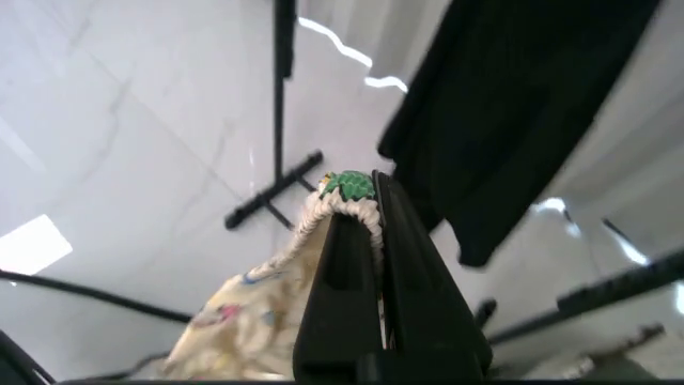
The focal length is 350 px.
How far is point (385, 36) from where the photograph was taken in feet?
4.39

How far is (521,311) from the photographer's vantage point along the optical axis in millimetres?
1046

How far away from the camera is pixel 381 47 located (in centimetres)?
137.6

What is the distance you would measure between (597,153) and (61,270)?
155.6 cm

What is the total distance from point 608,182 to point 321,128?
0.97m

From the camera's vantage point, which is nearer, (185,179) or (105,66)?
(185,179)

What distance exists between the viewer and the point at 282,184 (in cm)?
111.6

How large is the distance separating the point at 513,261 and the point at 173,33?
1.57m

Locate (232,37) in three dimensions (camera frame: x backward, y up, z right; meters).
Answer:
(-1.485, 0.662, -0.463)

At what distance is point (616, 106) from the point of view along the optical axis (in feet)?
3.18

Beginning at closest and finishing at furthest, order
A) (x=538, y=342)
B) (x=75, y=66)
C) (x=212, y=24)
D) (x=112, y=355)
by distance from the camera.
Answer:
1. (x=112, y=355)
2. (x=538, y=342)
3. (x=75, y=66)
4. (x=212, y=24)

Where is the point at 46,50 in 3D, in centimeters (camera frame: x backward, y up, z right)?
(-126.6, 52.1, -108.4)

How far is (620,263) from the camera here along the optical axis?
1.19 metres

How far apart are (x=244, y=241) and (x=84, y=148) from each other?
0.60m

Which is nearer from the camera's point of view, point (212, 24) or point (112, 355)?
point (112, 355)

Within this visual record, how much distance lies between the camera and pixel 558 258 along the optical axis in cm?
116.4

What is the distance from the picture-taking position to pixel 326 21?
156.7cm

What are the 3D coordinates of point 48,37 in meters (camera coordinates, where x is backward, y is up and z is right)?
(-1.298, 0.582, -1.103)

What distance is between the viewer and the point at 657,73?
34.24 inches

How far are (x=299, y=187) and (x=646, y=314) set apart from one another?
119.4cm

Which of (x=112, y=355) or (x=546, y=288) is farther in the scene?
(x=546, y=288)

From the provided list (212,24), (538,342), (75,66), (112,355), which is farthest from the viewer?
(212,24)

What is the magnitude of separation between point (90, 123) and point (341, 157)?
0.85 metres
